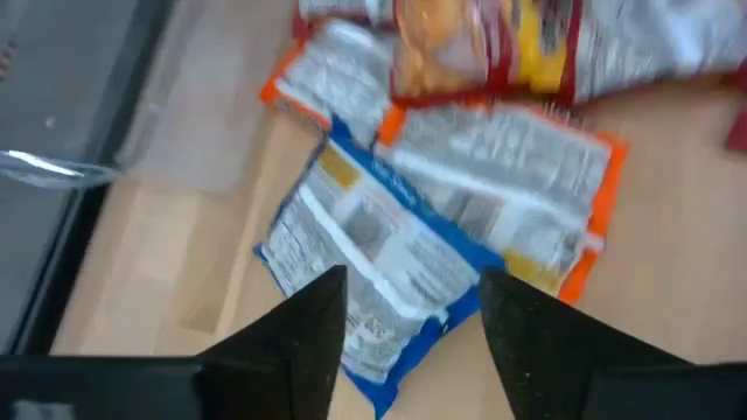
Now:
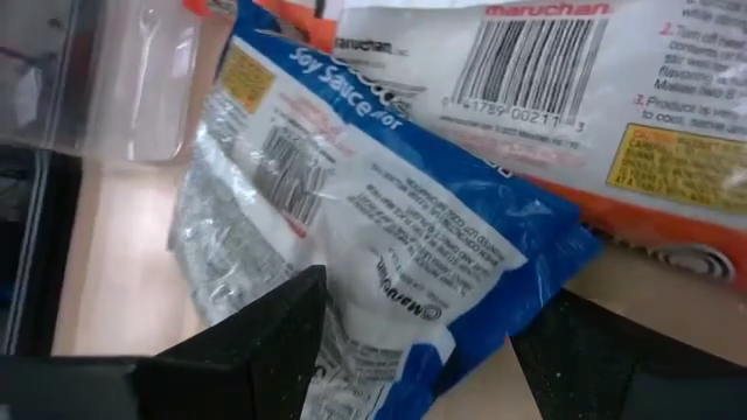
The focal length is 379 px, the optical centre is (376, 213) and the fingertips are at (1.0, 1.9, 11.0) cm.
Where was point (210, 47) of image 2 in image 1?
[268, 124]
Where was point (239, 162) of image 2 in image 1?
[335, 217]
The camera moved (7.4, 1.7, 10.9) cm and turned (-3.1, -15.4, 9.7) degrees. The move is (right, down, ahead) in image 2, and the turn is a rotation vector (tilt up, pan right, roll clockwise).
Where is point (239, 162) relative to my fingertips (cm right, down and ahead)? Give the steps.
Match in image 1: (335, 217)
Lens distortion: small
With the camera's turn undone = (335, 217) rotated by (3.1, 15.4, -9.7) degrees = (437, 195)
Disparity in x = 437 - 239 = 198 px
Pixels from centre = 437 - 376 = 61 px
Depth = (focal length × move right - pixels from centre × move ahead) / disparity = (379 × 7.4 - 61 × 10.9) / 198 = (2804.6 - 664.9) / 198 = 2139.7 / 198 = 10.8 cm
Right of the camera = (x - centre x) × depth / focal length = (239 - 376) × 10.8 / 379 = -3.9 cm
Down from the camera = (y - centre y) × depth / focal length = (162 - 213) × 10.8 / 379 = -1.5 cm
Offset = (right, down, depth) - fingertips = (-3.9, -1.5, 10.8) - (1.0, 1.9, 11.0) = (-4.9, -3.4, -0.2) cm
Is that point where the fingertips would close? no
